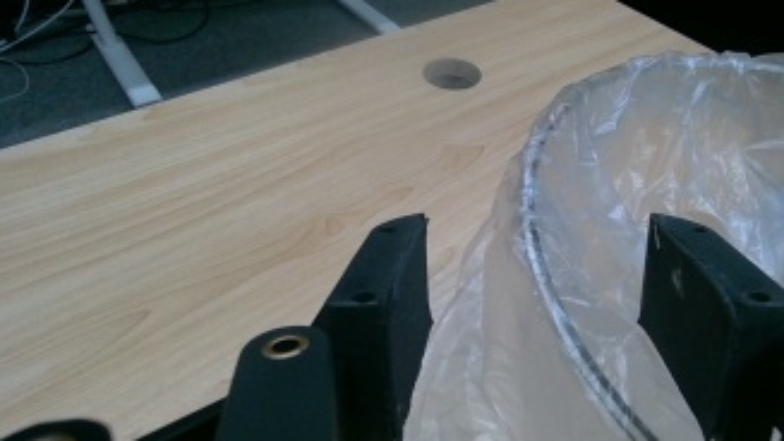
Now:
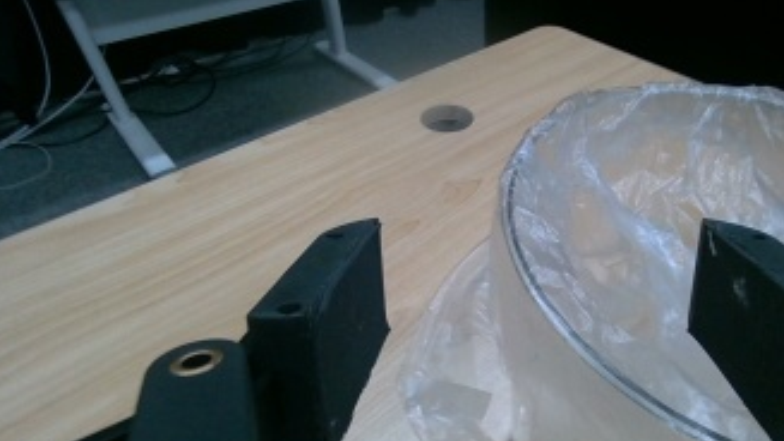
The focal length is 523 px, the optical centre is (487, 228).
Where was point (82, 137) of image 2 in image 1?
[64, 58]
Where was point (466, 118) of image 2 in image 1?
[473, 76]
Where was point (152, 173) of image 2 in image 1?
[136, 104]
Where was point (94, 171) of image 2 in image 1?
[75, 96]
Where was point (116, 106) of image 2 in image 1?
[101, 29]
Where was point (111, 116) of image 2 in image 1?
[95, 38]
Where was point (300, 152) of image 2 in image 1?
[286, 97]
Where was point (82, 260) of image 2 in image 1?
[26, 201]
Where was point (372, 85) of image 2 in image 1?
[375, 29]
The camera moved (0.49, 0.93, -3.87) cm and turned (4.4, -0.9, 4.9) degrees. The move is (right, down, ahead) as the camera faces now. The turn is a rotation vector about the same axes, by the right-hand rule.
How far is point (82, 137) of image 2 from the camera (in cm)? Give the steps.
In image 1: (64, 58)
Lens distortion: small
Corrected for the turn = (64, 58) rotated by (-4.4, 0.9, -4.9) degrees = (74, 138)
Shift in x = 74 - 82 = -8 px, too small to triangulate
Estimated depth ≈ 157.0 cm
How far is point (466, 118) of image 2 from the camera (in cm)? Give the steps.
In image 1: (473, 76)
Lens distortion: small
Corrected for the turn = (473, 76) rotated by (-4.4, 0.9, -4.9) degrees = (470, 120)
Shift in x = 470 - 466 = 4 px, too small to triangulate
Estimated depth ≈ 49.3 cm
